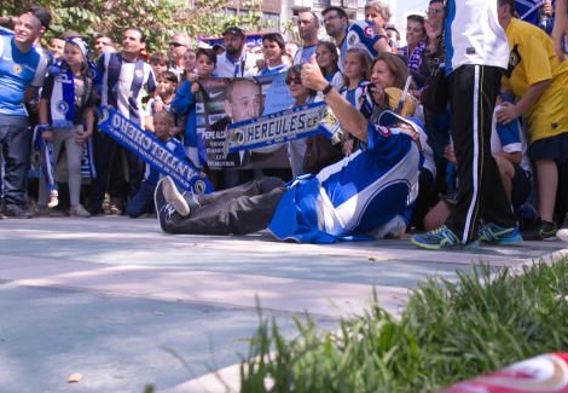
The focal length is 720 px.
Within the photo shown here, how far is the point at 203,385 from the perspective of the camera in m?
1.41

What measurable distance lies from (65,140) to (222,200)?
404 cm

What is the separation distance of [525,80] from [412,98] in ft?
2.87

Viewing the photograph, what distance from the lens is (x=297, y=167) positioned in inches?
286

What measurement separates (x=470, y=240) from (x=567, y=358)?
319cm

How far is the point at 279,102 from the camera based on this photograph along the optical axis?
8.20m

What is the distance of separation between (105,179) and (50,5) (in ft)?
20.8

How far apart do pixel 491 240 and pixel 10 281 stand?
9.50 ft

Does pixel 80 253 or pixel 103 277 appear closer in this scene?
pixel 103 277

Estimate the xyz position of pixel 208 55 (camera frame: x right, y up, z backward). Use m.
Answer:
(-0.94, 1.77, -9.18)

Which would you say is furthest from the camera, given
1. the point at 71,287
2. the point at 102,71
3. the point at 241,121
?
the point at 102,71

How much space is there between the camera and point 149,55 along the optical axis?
1553 centimetres

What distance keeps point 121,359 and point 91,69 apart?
798 centimetres

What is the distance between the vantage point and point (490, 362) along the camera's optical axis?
1514mm

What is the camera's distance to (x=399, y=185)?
5207 mm

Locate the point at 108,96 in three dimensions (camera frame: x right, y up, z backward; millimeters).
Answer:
(-2156, 1227, -8986)

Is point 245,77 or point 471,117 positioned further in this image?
point 245,77

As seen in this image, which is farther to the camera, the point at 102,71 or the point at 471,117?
the point at 102,71

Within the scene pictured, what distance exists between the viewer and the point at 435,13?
691 cm

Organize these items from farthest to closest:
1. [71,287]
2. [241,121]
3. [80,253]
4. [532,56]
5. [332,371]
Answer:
[241,121]
[532,56]
[80,253]
[71,287]
[332,371]

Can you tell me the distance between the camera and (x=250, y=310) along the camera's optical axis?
2.21m

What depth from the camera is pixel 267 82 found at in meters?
8.45

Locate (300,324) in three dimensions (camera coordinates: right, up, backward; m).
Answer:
(0.04, -0.29, -1.65)
